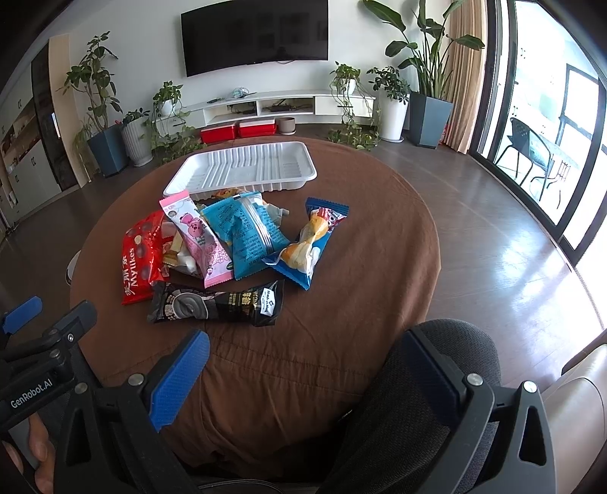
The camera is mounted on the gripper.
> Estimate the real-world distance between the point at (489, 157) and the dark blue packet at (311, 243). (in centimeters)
260.2 cm
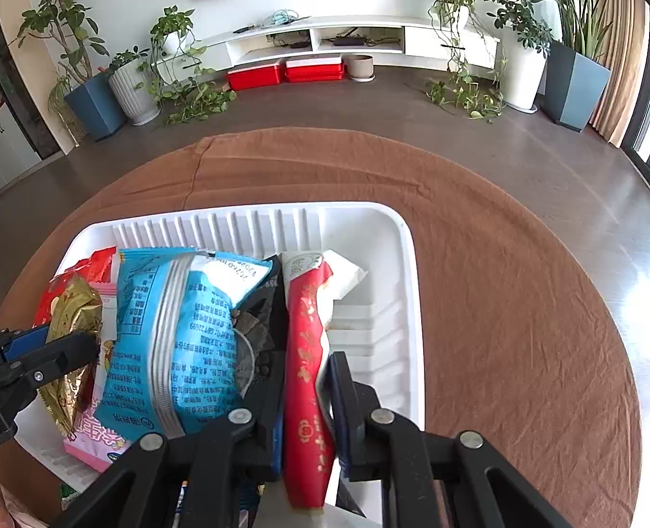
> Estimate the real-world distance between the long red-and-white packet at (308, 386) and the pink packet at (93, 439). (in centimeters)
12.2 cm
